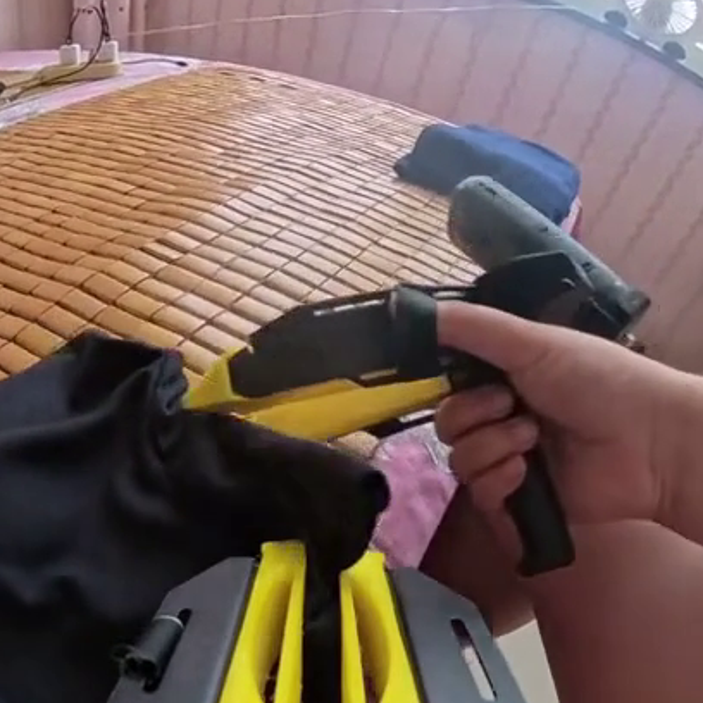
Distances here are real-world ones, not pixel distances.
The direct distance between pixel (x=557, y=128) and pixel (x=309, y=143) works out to forty-seven inches.
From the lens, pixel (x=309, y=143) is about thirty-three inches away.
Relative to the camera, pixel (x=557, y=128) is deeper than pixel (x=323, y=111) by twenty-three inches.
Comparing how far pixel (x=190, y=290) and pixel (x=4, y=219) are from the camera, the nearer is pixel (x=190, y=290).
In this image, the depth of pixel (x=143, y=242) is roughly twenty inches.
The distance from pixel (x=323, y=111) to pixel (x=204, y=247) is twenty-seven inches.
